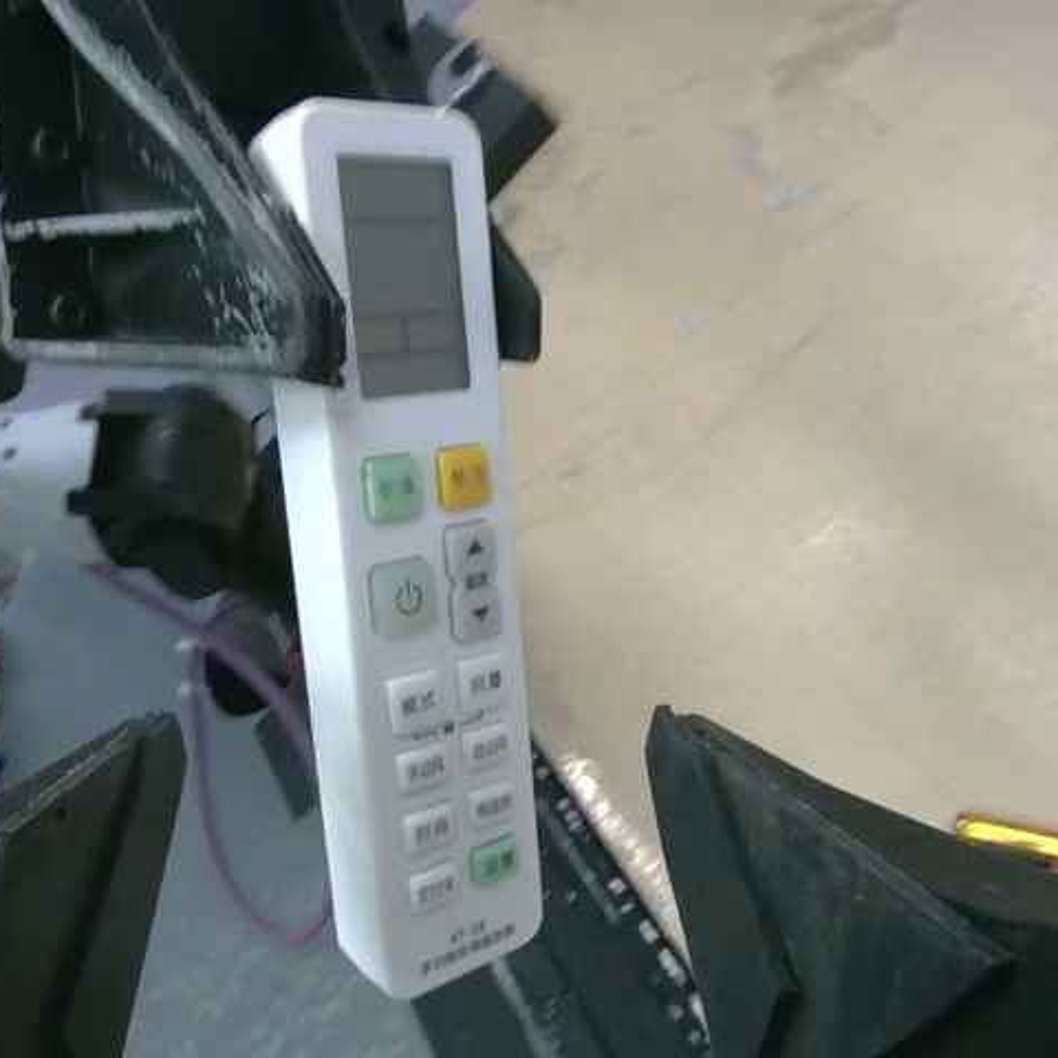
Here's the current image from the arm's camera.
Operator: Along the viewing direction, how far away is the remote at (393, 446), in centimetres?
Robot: Around 15.3 cm.
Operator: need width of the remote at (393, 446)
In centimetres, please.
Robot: Around 3.7 cm.
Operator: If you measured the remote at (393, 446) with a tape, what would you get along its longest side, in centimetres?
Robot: Around 14.9 cm.
